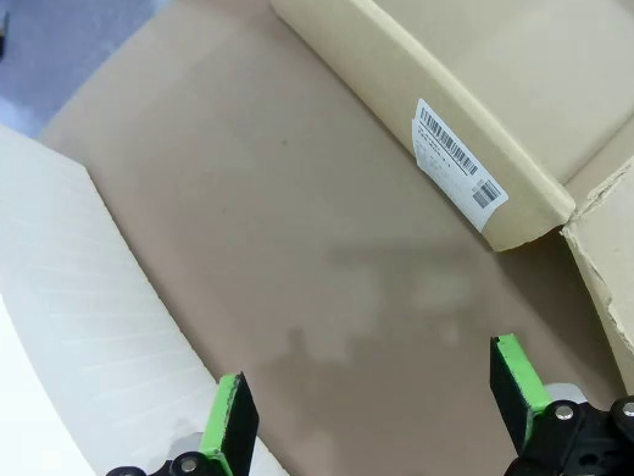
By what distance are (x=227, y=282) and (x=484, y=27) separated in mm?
232

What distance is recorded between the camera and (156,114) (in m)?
0.295

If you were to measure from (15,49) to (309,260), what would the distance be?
2.169 metres

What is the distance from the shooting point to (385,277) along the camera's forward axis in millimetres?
253

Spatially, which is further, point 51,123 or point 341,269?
point 51,123

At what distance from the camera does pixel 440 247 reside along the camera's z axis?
247mm

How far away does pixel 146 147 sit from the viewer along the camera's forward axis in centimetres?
29.3

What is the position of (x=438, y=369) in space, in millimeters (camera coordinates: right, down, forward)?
(69, 76, 241)

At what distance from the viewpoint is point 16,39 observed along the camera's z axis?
163.1 centimetres

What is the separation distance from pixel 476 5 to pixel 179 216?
0.241 metres

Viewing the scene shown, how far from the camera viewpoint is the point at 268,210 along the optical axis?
0.271 metres

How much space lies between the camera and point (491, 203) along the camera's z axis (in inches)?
6.79

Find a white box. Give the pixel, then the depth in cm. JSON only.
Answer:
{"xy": [42, 327], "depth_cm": 15.0}

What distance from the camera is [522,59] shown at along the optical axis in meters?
0.242

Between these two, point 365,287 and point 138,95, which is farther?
point 138,95

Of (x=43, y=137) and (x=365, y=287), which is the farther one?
(x=43, y=137)

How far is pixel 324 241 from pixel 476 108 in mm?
148

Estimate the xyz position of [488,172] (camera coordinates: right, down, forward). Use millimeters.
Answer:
(62, -23, 151)
